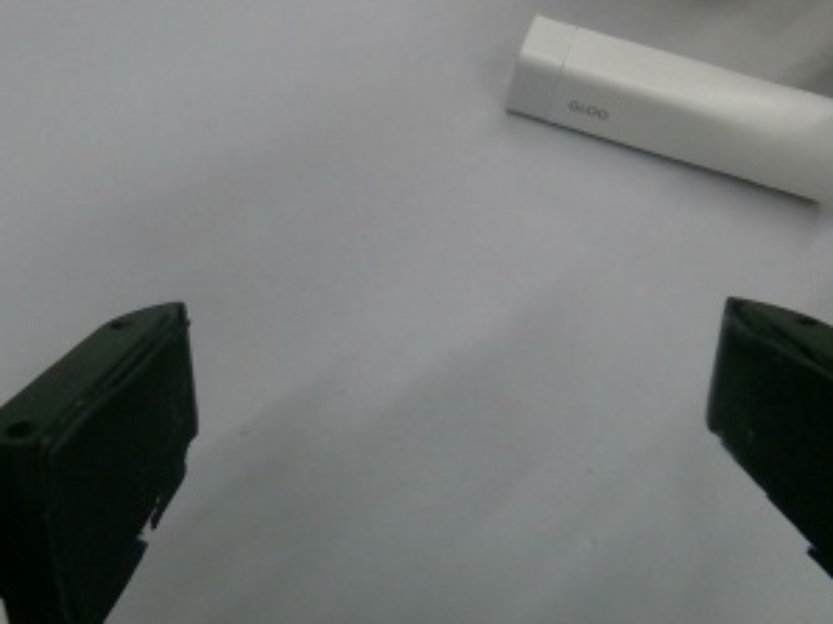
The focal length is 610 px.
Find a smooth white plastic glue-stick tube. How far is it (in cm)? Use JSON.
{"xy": [744, 127], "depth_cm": 15.2}
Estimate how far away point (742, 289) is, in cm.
14.9
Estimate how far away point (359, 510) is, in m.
0.120
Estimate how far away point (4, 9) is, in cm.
18.2
